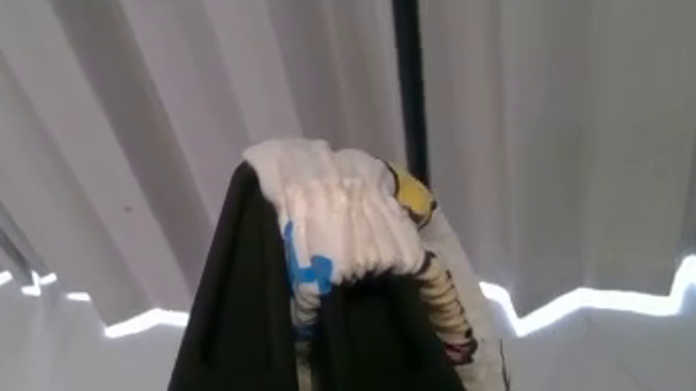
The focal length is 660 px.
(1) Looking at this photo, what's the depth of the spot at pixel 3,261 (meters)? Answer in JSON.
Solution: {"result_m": 1.61}
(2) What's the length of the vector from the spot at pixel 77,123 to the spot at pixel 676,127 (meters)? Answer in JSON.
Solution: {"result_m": 1.03}
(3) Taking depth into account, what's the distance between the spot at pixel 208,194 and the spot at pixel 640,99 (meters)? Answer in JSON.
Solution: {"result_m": 0.78}
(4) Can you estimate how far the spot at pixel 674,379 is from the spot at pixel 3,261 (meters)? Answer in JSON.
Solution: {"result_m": 1.53}
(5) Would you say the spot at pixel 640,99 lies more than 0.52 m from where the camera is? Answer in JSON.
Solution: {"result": true}
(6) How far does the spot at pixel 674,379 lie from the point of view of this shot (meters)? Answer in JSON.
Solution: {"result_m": 1.34}
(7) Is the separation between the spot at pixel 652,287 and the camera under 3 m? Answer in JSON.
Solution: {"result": true}
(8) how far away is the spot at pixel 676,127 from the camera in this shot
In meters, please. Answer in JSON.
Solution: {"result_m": 1.19}
